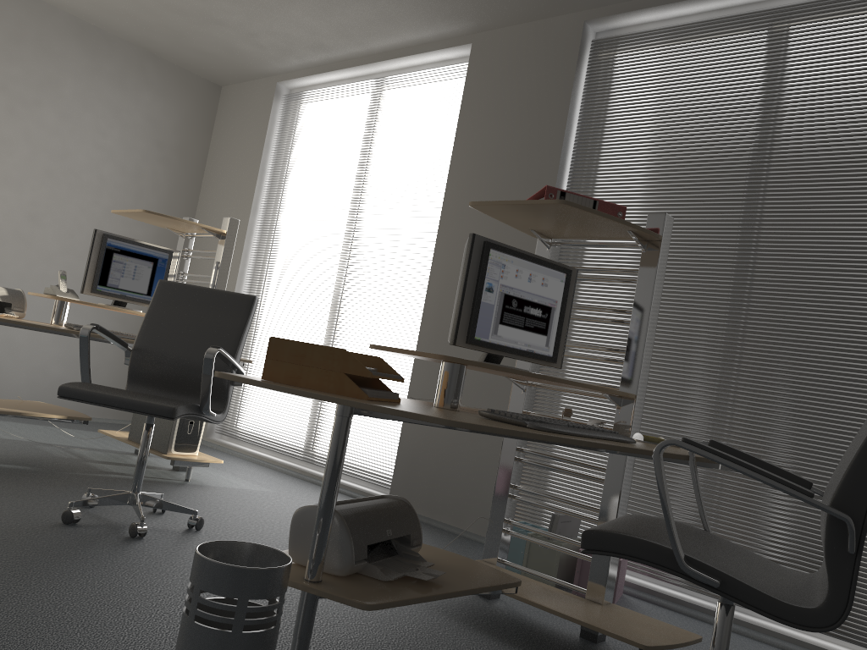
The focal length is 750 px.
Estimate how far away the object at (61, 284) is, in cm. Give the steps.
Edges: (43, 293), (77, 293)
Actual size ≈ 18.9 cm
Size in the image = 77 − 43 = 34 px
Depth = focal length × actual size / size in the image = 750 × 18.9 / 34 = 416.9 cm
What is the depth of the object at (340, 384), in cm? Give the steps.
Edges: (264, 370), (397, 393)
Actual size ≈ 36.5 cm
Size in the image = √((397 − 264)² + (393 − 370)²) = 135 px
Depth = focal length × actual size / size in the image = 750 × 36.5 / 135 = 202.8 cm
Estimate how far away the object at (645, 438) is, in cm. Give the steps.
Edges: (632, 435), (663, 440)
Actual size ≈ 10.5 cm
Size in the image = √((663 − 632)² + (440 − 435)²) = 31 px
Depth = focal length × actual size / size in the image = 750 × 10.5 / 31 = 254.0 cm
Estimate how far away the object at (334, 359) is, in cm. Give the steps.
Edges: (266, 353), (401, 376)
Actual size ≈ 37.0 cm
Size in the image = √((401 − 266)² + (376 − 353)²) = 137 px
Depth = focal length × actual size / size in the image = 750 × 37.0 / 137 = 202.6 cm
